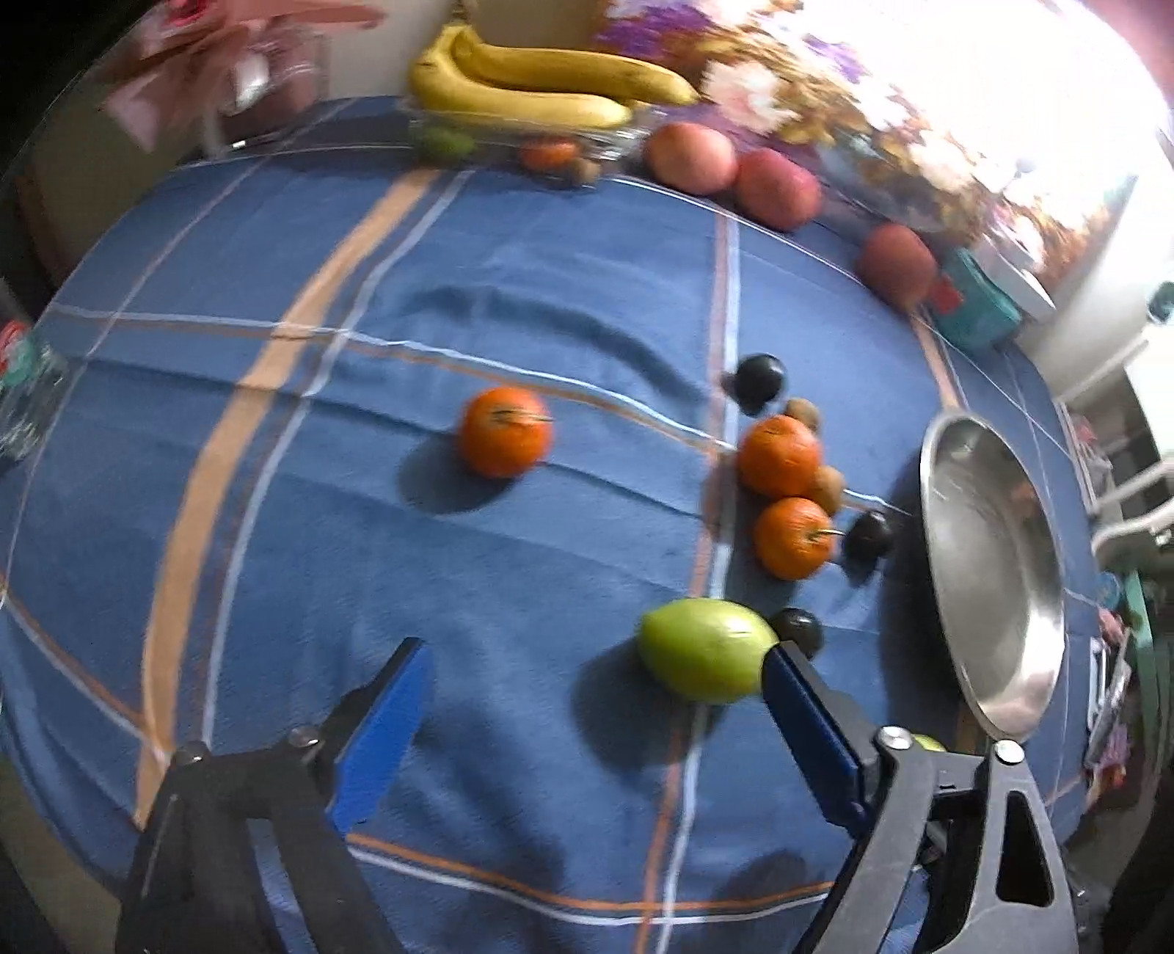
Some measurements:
Suppose a haze effect is added that grows stronger toward the bottom of the picture; which of the orange @ (507,432) or the green fruit @ (703,647) looks hazier?
the green fruit
Sliding the green fruit @ (703,647) toward the orange @ (507,432)? Push it right or left, as the camera sees it?
left
Suppose a tracker confused the two and placed the green fruit @ (703,647) at the orange @ (507,432)'s location. In the image, is its error toward the left or right?
left
Trimming the image upward from its lower edge, which of the orange @ (507,432) or the green fruit @ (703,647) is the first to be trimmed off?
the green fruit
